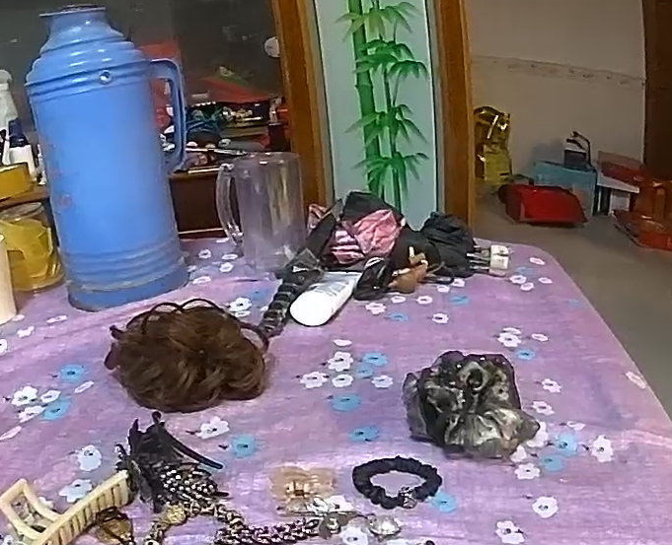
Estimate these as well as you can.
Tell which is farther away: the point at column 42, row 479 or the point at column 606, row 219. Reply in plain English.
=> The point at column 606, row 219 lies farther out.
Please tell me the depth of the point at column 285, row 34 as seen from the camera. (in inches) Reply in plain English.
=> Roughly 37 inches from the viewpoint.
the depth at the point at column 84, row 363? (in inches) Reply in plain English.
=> Roughly 22 inches.
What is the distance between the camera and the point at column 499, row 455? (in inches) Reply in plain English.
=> 16 inches, roughly.
